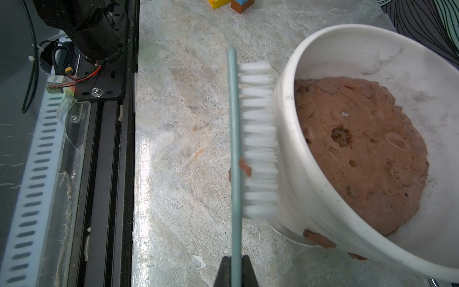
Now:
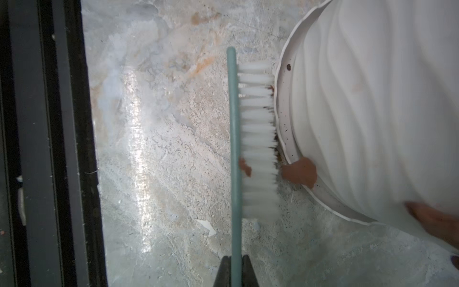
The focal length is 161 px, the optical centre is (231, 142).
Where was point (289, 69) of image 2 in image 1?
hidden
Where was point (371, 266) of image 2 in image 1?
out of view
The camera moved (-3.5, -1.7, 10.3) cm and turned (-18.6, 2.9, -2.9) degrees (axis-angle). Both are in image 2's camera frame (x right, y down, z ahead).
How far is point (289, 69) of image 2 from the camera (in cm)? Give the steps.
In image 1: hidden, so can't triangulate
Depth by eye: about 14.0 cm
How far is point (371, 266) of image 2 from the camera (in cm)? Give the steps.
In image 1: out of view, so can't triangulate
Depth by eye: about 19.7 cm
